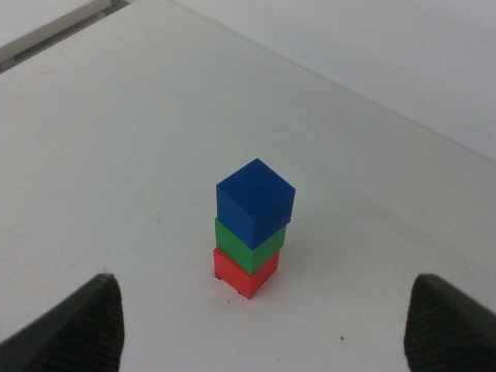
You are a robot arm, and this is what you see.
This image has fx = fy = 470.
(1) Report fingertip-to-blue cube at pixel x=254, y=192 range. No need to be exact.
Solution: 28 centimetres.
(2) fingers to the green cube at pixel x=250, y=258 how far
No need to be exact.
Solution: The green cube at pixel x=250, y=258 is 32 centimetres away.
